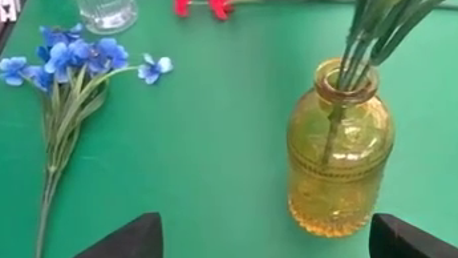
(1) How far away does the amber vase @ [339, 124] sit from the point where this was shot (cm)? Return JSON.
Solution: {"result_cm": 23.8}
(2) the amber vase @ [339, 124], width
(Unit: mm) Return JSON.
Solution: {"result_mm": 59}
